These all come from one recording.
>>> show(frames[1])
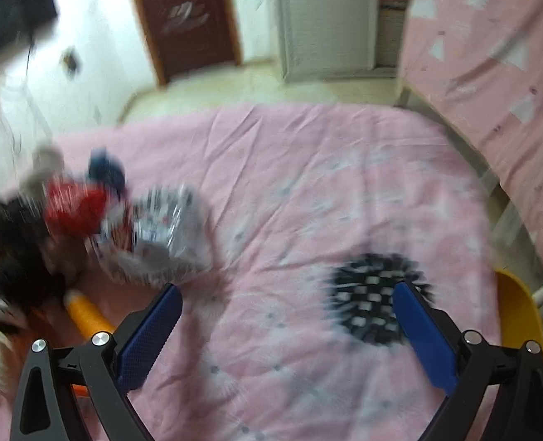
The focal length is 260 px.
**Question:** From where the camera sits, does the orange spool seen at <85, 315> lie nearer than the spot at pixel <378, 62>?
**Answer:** Yes.

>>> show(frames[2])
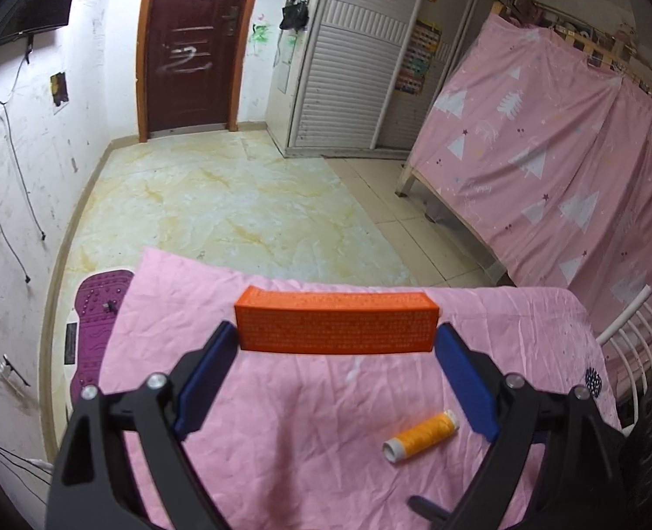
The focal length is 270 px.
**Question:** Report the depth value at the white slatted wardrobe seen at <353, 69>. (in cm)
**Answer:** Around 149.6 cm.

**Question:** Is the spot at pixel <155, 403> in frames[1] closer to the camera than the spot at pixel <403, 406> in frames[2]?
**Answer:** Yes.

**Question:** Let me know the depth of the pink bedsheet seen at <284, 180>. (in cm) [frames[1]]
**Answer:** Around 15.6 cm.

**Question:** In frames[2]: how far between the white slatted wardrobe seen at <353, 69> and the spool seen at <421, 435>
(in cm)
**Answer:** Around 199.8 cm.

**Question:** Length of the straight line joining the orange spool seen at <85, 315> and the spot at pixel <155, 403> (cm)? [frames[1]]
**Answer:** Around 5.6 cm.

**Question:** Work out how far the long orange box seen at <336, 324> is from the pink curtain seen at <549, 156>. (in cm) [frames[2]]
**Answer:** Around 146.2 cm.

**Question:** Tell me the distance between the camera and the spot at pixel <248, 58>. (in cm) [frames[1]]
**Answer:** Around 212.8 cm.

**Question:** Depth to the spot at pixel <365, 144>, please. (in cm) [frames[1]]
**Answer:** Around 16.7 cm.

